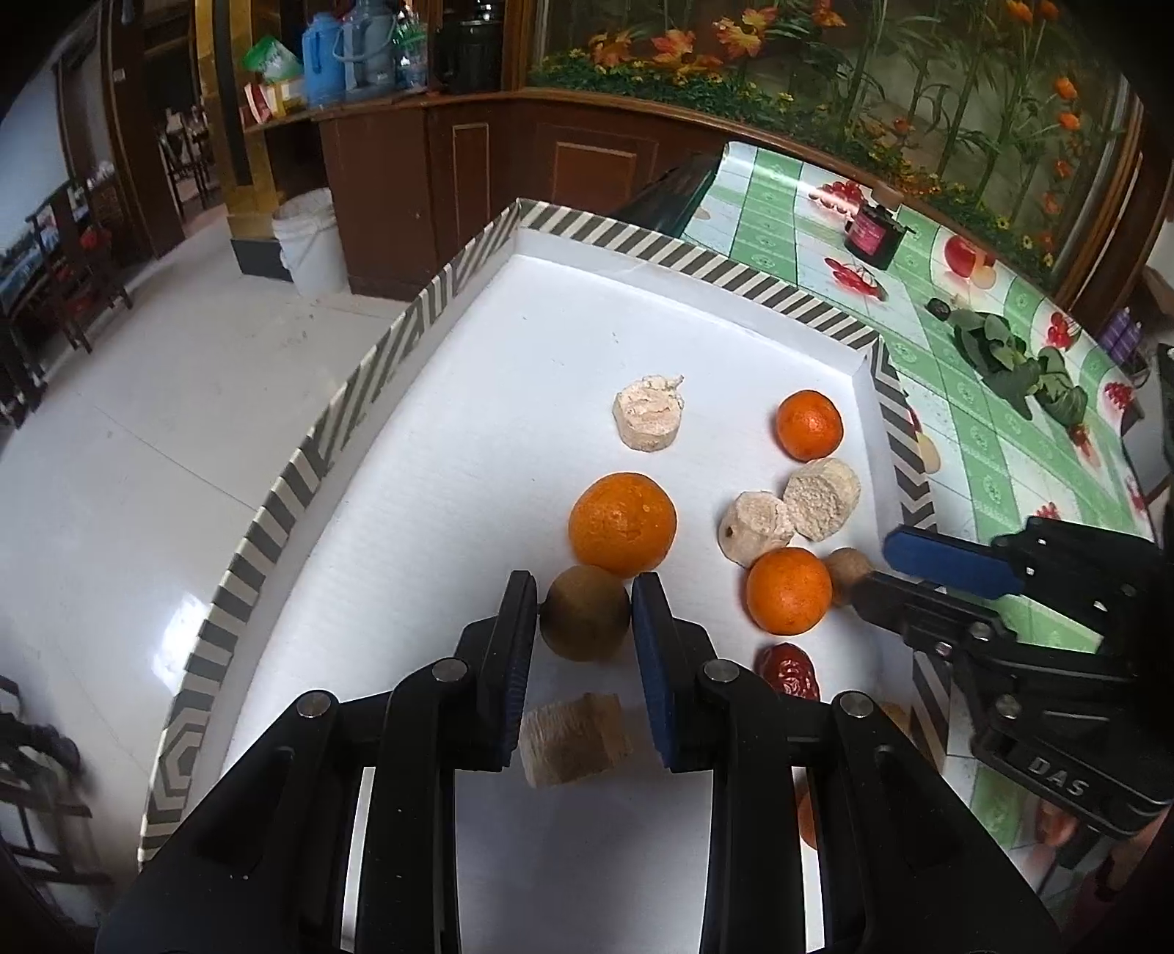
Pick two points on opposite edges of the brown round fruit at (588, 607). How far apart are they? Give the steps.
Real size ≈ 2.7 cm
Edges: (567, 658), (605, 570)
Size in the image = √((605 - 567)² + (658 - 570)²) = 96 px
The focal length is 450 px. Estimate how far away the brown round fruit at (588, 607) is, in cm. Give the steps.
Distance = focal length × real size / size in the image = 450 × 2.7 / 96 = 12.7 cm
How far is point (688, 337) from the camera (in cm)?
22.6
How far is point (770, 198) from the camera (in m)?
0.432
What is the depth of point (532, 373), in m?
0.193
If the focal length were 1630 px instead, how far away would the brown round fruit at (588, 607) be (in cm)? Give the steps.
Distance = focal length × real size / size in the image = 1630 × 2.7 / 96 = 45.8 cm
